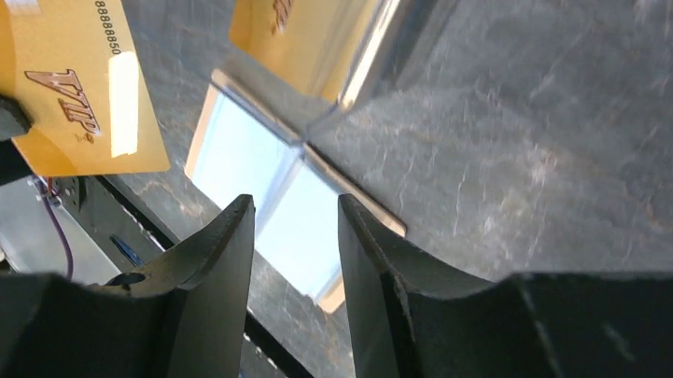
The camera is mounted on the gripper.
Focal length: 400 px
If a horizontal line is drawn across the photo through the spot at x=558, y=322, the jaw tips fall above it.
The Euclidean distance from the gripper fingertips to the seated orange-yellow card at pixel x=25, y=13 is 103 millimetres.
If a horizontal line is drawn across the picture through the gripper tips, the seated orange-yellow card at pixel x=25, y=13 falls above it.
